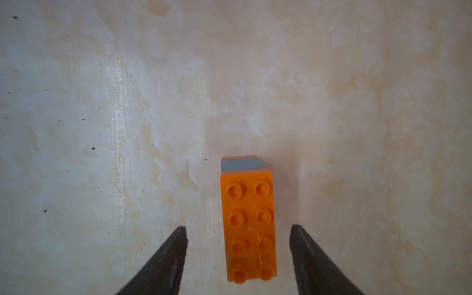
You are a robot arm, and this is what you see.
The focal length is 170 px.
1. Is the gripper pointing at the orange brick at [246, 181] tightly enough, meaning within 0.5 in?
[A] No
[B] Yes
A
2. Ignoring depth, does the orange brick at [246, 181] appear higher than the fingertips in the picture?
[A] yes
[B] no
A
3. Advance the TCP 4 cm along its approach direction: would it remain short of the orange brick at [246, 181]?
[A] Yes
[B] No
B
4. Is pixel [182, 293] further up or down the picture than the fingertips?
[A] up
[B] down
B
